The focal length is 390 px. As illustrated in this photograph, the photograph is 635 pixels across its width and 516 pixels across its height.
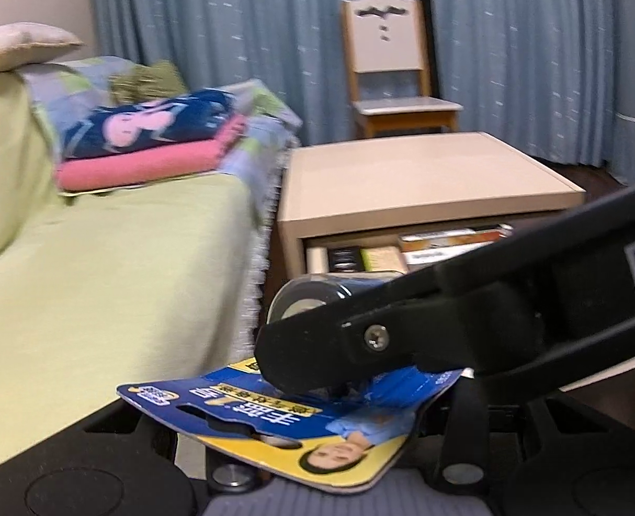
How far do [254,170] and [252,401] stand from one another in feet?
3.553

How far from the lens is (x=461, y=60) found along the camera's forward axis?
1596 mm

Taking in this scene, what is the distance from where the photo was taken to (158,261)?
542mm

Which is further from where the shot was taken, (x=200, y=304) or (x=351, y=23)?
(x=351, y=23)

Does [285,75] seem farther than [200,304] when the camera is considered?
Yes

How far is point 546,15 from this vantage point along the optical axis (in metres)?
1.426

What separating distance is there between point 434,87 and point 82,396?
1841 mm

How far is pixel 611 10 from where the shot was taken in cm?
130.0

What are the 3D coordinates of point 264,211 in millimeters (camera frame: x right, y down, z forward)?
(-159, -140, 1172)

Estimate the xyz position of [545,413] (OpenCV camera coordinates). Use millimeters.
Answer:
(49, 34, 70)

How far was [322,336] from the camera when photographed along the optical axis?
0.244ft

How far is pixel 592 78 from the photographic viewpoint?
1.508 m

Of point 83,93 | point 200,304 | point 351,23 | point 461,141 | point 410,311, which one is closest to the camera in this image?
point 410,311

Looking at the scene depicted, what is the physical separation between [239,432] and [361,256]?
15.39 inches

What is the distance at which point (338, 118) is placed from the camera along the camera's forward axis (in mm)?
1761

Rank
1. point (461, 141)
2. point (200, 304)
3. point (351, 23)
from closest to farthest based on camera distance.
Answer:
point (200, 304)
point (461, 141)
point (351, 23)

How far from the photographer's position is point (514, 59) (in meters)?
1.558

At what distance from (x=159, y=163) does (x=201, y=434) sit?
38.25 inches

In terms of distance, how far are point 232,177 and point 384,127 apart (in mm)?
685

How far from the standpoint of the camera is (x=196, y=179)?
0.902 metres

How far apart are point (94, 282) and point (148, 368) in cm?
20.5

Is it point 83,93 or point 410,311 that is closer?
point 410,311

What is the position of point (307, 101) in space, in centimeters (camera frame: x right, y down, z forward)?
(-5.4, -72.2, 170.7)
